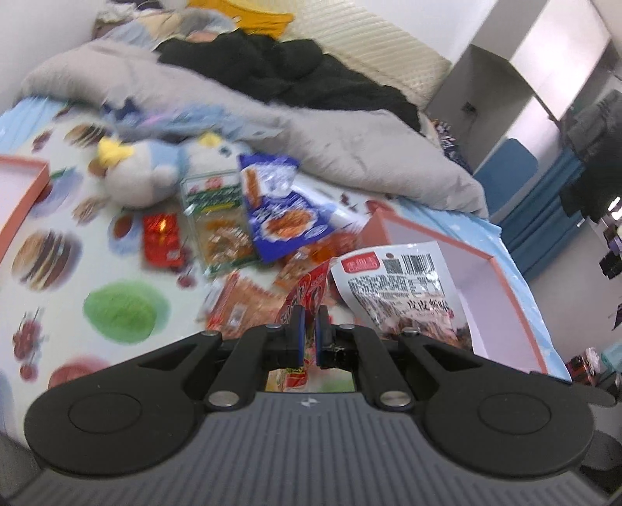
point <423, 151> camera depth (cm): 88
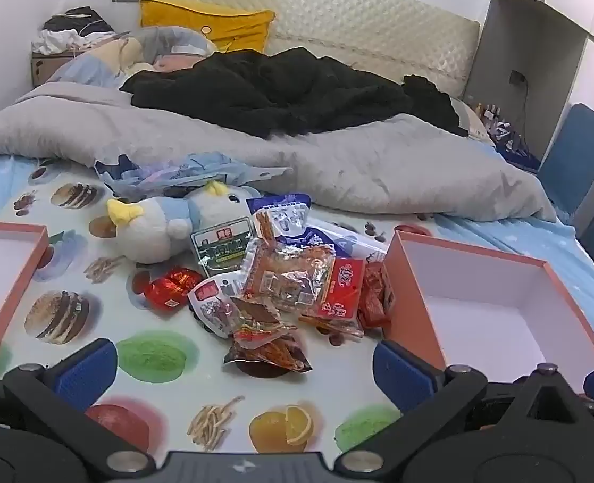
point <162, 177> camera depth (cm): 59
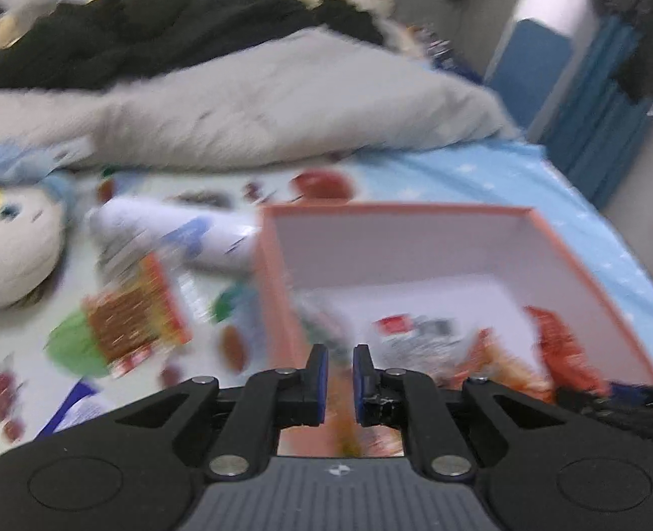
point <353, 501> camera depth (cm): 5
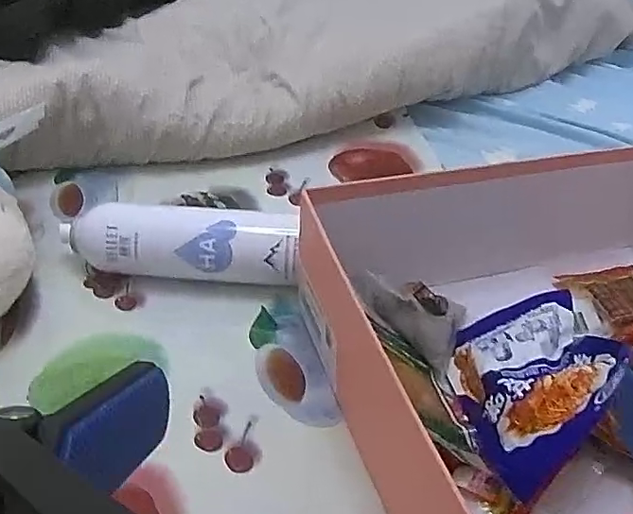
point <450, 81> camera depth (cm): 77
